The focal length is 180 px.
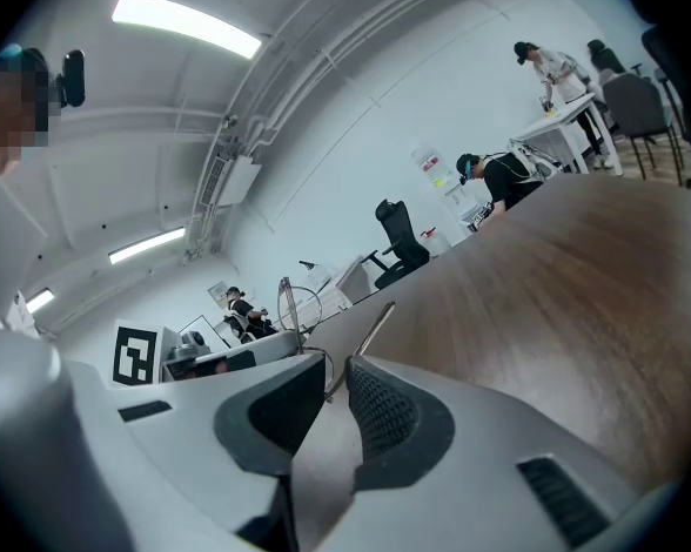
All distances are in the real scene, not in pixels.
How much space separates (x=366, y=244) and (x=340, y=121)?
1.723m

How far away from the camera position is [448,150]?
5.324ft

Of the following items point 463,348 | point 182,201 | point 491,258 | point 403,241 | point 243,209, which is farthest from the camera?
point 243,209

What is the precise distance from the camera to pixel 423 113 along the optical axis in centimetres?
151.6

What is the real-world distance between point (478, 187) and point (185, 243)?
4.917m

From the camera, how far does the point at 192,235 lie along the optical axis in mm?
2919

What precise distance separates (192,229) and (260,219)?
1.498 meters

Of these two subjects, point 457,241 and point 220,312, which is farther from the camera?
point 220,312

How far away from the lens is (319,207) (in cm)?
251.7

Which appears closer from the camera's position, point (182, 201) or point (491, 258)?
point (491, 258)

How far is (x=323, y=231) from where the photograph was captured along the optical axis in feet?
8.750

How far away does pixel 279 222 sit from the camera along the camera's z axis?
114.35 inches

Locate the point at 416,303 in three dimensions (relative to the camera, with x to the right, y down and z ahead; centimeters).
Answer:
(18.8, 7.3, 45.2)

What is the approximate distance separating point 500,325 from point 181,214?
4.063m

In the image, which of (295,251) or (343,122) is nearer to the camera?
(343,122)

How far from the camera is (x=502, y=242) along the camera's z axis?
14.06 inches

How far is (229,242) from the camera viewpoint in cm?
366.7

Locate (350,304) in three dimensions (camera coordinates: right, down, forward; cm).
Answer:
(5.5, 30.2, 184.8)

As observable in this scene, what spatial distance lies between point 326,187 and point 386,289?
2153 mm

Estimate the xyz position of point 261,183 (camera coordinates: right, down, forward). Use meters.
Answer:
(-1.449, -1.599, 2.691)

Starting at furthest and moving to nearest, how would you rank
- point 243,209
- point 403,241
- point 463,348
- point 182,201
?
1. point 243,209
2. point 182,201
3. point 403,241
4. point 463,348

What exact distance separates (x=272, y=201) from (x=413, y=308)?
305.1 cm

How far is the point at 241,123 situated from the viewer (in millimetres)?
1760
